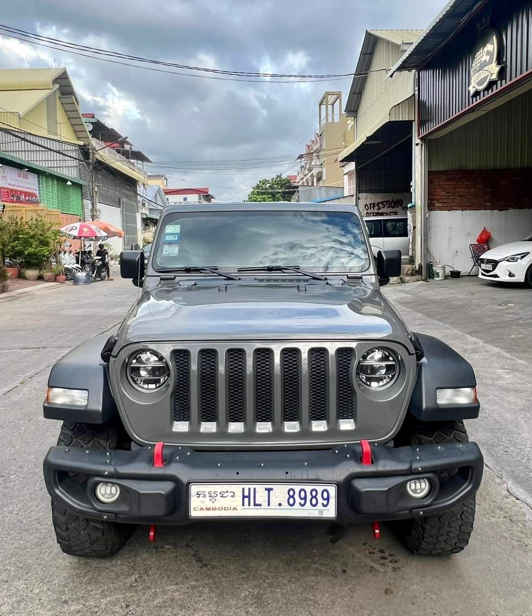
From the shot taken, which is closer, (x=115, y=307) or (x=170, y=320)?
(x=170, y=320)

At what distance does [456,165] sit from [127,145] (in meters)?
42.5

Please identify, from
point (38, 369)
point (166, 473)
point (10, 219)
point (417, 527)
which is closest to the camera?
point (166, 473)

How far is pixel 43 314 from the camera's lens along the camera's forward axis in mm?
12141

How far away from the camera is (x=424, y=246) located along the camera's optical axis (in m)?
16.3

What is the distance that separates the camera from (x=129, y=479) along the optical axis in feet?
7.63

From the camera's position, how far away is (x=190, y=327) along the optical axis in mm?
2521

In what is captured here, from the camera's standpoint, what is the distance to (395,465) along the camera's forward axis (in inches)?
91.7

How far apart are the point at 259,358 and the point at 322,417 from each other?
1.24 ft

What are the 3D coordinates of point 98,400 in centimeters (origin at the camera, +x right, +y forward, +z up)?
(-74, 254, -41)

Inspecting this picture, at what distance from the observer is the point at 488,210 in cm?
1652

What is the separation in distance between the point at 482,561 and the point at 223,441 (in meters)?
1.45

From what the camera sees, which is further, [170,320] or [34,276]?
[34,276]

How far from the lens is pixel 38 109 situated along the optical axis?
30.3m

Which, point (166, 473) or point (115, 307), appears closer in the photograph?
point (166, 473)

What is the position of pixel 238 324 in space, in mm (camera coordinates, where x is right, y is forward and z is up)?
(-120, 2520, -72)

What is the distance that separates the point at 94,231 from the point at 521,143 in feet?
46.2

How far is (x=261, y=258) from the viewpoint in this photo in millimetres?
3803

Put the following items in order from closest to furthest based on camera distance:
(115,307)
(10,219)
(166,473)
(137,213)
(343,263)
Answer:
(166,473) < (343,263) < (115,307) < (10,219) < (137,213)

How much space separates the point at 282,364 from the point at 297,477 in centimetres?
46

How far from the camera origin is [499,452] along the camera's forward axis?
4.15 m

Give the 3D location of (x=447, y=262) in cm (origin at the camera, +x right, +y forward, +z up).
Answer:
(526, 1666, 130)

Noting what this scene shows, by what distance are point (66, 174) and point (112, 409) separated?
2992 centimetres
